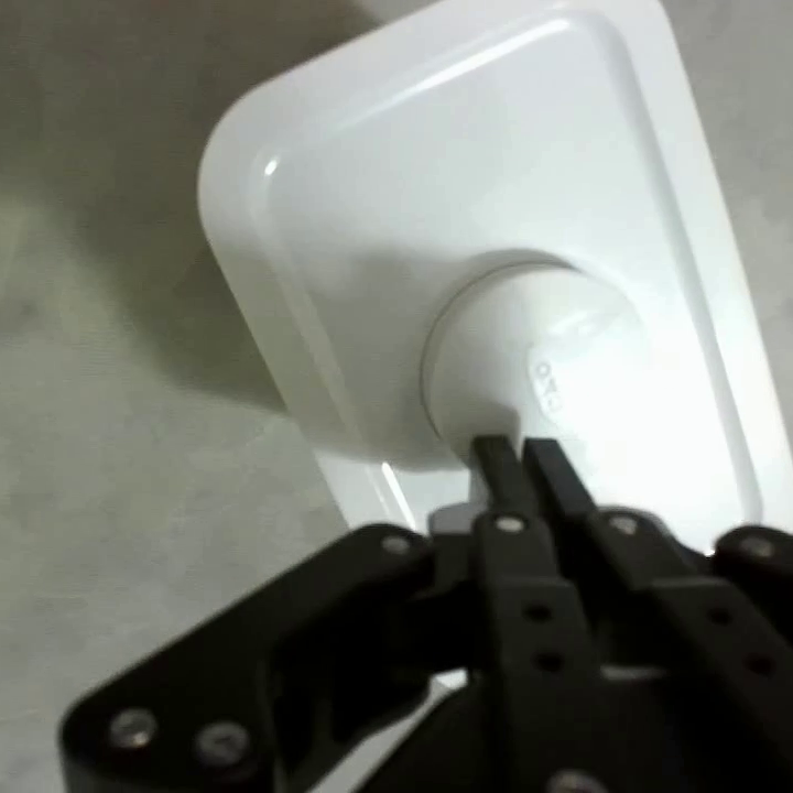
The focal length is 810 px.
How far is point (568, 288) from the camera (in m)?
0.175
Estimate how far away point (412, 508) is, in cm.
19.9
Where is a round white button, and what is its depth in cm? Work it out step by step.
Pixel: (522, 330)
Edges: (423, 366), (648, 349)
Span in the image = √((648 − 423)² + (366 − 349)²) = 226 px
Actual span ≈ 5.0 cm
Distance = focal length × actual span / span in the image = 810 × 5.0 / 226 = 17.9 cm
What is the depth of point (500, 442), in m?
0.162
